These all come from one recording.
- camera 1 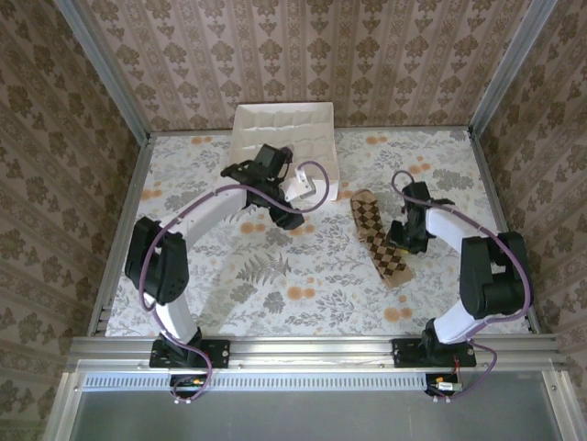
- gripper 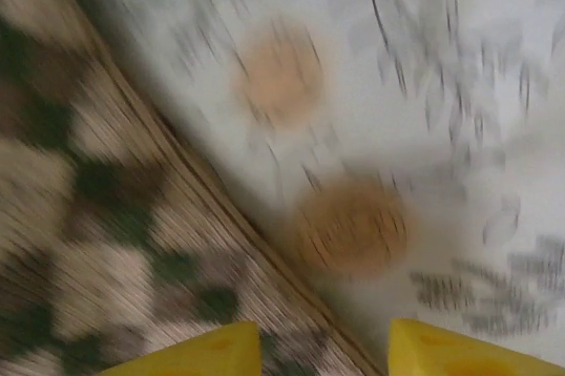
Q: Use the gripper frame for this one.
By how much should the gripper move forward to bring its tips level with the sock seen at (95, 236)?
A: 1.6 centimeters
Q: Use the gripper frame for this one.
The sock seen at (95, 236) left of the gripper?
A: yep
